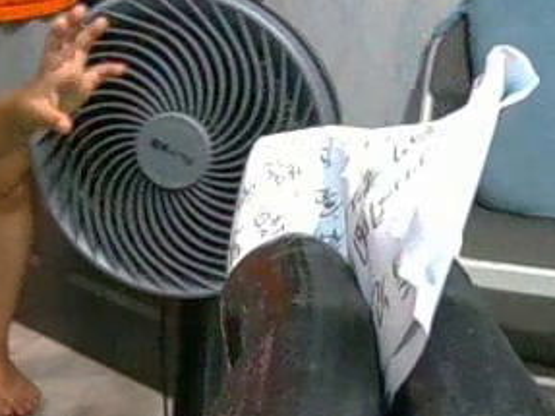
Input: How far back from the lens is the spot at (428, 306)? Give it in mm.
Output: ~68 mm.
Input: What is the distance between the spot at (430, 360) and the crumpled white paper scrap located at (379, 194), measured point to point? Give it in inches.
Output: ~0.9 in.
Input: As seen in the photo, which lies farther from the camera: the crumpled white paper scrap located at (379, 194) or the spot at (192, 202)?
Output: The spot at (192, 202).
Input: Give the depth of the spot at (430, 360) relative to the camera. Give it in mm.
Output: ~67 mm.
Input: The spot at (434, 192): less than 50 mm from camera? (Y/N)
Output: N.
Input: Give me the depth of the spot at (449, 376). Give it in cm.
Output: ~6.5 cm.
